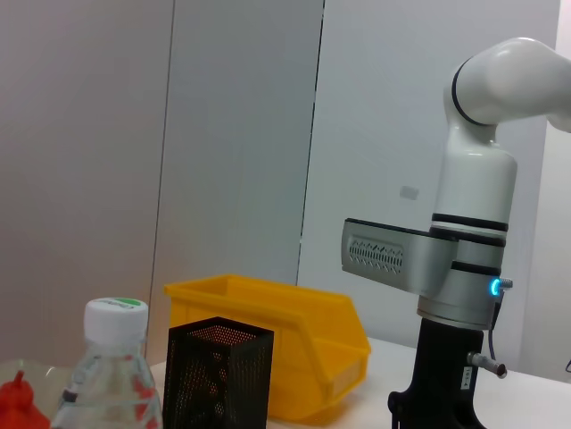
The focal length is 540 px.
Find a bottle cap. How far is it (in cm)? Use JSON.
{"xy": [116, 321], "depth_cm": 27.9}
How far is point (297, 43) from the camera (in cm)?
95.6
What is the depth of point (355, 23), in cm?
100.0
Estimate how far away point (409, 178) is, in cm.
95.5
